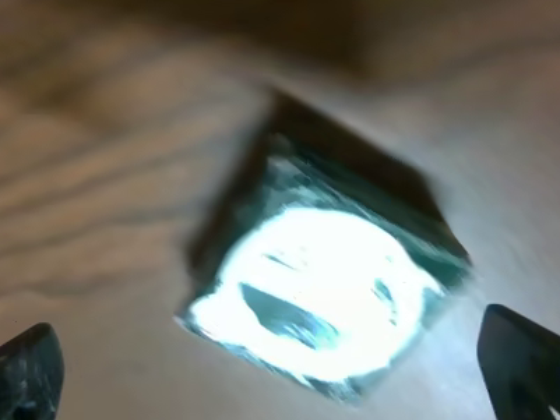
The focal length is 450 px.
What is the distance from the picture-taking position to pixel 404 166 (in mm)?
139

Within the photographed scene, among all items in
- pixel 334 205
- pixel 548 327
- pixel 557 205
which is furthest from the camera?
pixel 548 327

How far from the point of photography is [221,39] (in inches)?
4.84

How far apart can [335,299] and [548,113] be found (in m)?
0.08

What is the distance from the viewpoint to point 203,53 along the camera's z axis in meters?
0.12

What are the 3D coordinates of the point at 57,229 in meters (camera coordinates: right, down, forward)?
(-0.075, 0.007, 0.149)

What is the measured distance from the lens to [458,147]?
13.6 cm

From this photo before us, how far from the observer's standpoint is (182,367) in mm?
175

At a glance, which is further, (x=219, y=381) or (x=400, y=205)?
(x=219, y=381)

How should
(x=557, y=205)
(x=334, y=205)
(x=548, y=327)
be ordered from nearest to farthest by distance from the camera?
1. (x=334, y=205)
2. (x=557, y=205)
3. (x=548, y=327)

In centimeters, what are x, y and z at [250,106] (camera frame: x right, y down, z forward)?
(-0.9, -3.0, 13.1)

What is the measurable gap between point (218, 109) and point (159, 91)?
18 millimetres

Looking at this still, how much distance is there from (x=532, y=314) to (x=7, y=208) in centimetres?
18.3

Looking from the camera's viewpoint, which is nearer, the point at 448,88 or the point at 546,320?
the point at 448,88

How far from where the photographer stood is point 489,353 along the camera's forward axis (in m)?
0.10

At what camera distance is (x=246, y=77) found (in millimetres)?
128

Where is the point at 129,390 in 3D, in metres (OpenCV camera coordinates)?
(-0.060, 0.072, 0.181)

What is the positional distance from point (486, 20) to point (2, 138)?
0.14 metres

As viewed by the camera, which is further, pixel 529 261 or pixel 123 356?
pixel 123 356

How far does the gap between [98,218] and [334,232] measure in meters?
0.08

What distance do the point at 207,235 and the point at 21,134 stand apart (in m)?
0.07

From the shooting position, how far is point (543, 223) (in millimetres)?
147

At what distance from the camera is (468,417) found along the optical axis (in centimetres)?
18.3
